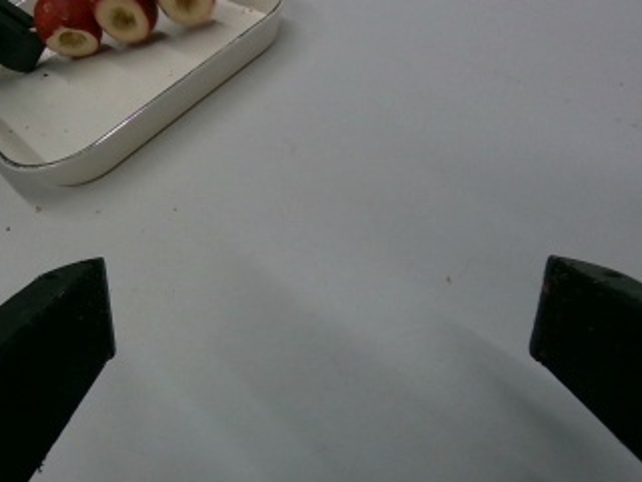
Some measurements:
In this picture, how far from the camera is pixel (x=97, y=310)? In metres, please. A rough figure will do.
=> 0.08 metres
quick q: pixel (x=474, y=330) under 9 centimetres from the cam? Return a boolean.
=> false
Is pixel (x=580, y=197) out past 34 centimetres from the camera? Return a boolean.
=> false
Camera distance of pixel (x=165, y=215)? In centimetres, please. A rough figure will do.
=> 16 centimetres
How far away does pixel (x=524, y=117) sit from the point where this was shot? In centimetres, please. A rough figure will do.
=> 16 centimetres
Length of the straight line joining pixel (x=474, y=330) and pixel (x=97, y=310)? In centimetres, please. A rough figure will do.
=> 10 centimetres
